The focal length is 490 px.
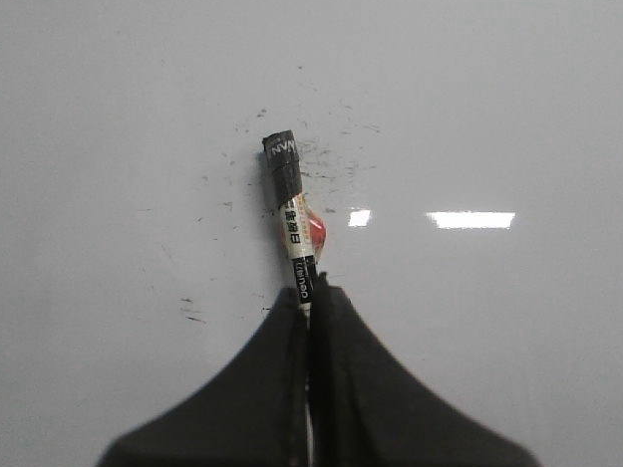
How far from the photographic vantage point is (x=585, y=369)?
322 millimetres

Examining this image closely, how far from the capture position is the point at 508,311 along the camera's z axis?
12.76 inches

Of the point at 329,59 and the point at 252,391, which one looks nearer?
the point at 252,391

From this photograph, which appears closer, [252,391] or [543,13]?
[252,391]

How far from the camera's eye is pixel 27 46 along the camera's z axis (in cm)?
32.9

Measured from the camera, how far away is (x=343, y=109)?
330 mm

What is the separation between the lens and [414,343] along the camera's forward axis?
32.4 cm

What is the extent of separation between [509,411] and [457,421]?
0.293 meters

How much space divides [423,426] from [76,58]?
1.144ft

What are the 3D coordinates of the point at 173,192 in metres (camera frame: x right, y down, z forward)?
(-0.092, -0.028, 0.328)

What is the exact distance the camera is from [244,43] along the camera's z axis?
13.04 inches

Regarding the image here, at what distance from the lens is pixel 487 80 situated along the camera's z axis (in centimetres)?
33.0

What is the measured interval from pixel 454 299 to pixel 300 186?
12.6 cm

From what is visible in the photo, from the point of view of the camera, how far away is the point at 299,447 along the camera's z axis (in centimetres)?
6.3

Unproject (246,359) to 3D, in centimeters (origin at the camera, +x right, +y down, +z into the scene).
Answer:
(-1.1, 2.1, 8.4)

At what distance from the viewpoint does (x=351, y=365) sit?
0.082 m

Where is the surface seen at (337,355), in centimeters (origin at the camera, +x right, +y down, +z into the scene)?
(0.5, 2.1, 8.7)

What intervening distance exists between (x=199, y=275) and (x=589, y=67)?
0.980ft

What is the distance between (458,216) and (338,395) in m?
0.269

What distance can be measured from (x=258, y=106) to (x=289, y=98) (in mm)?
22
